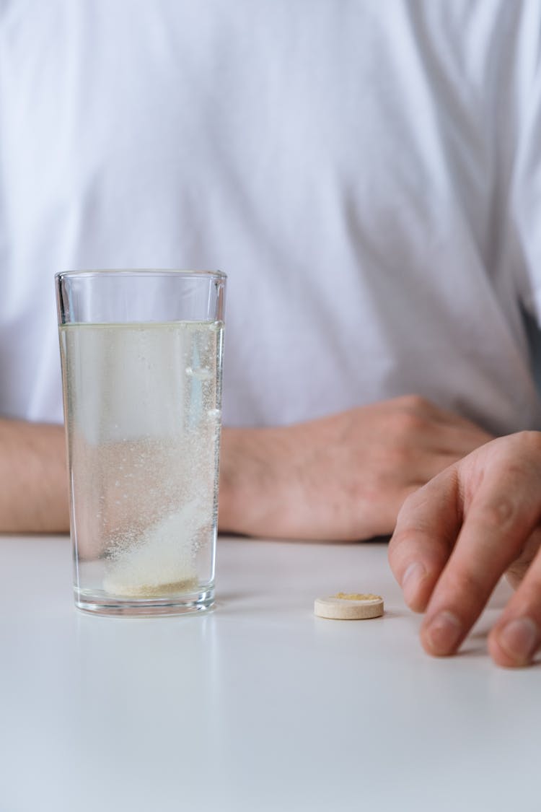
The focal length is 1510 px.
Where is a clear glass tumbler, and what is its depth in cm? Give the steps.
Location: (143, 436)
Edge pixels: (141, 271), (145, 614)
Size in the image = √((145 − 141)² + (614 − 271)²) = 343 px
Physical size ≈ 12.5 cm
Depth = focal length × physical size / size in the image = 1510 × 12.5 / 343 = 55.0 cm
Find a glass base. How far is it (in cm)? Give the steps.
Location: (143, 605)
Edge pixels: (76, 605), (213, 603)
Size in the image = √((213 − 76)² + (605 − 603)²) = 137 px
Physical size ≈ 5.1 cm
Depth = focal length × physical size / size in the image = 1510 × 5.1 / 137 = 56.2 cm
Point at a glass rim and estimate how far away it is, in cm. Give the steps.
Location: (141, 273)
Edge pixels: (56, 273), (226, 274)
Size in the image = √((226 − 56)² + (274 − 273)²) = 170 px
Physical size ≈ 6.1 cm
Depth = focal length × physical size / size in the image = 1510 × 6.1 / 170 = 54.2 cm
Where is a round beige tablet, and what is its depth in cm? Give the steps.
Location: (349, 606)
Edge pixels: (314, 608), (382, 605)
Size in the image = √((382 − 314)² + (608 − 605)²) = 68 px
Physical size ≈ 2.5 cm
Depth = focal length × physical size / size in the image = 1510 × 2.5 / 68 = 55.5 cm
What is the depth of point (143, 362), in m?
0.542
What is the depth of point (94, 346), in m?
0.546
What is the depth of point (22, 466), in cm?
81.1
